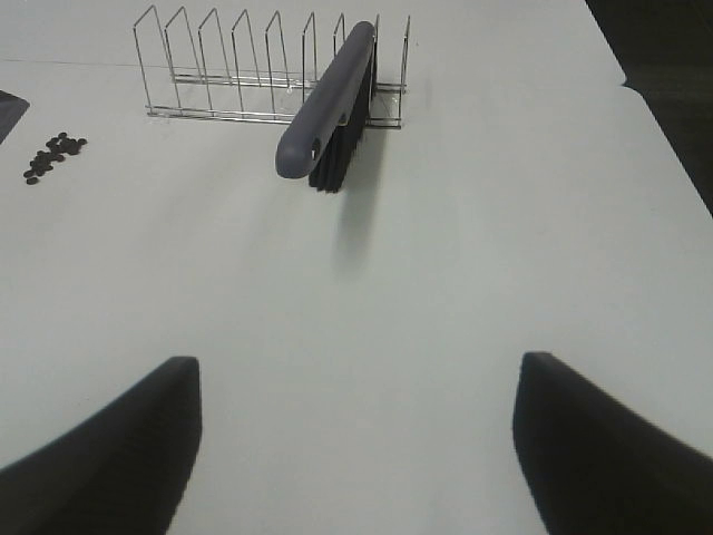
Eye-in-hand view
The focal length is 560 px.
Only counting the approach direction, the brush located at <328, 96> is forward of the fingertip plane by 36 cm.
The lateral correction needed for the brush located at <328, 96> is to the left.
